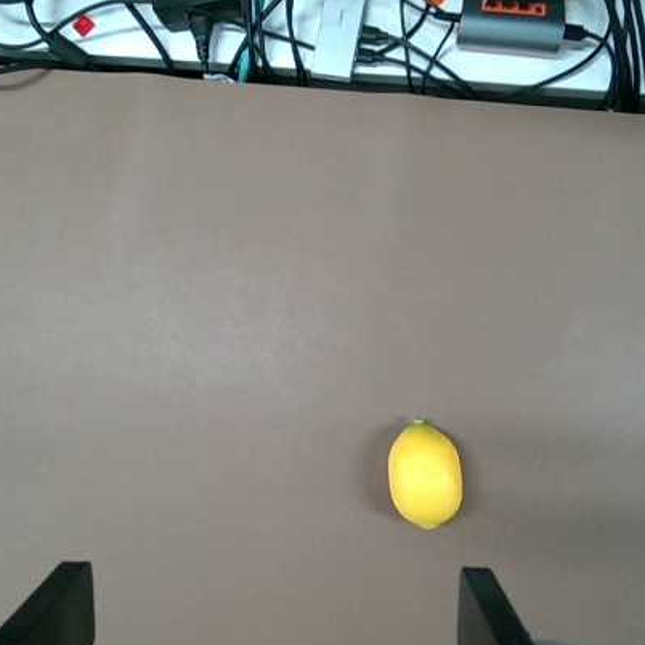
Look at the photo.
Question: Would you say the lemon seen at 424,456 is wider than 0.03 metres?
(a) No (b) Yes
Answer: (b) Yes

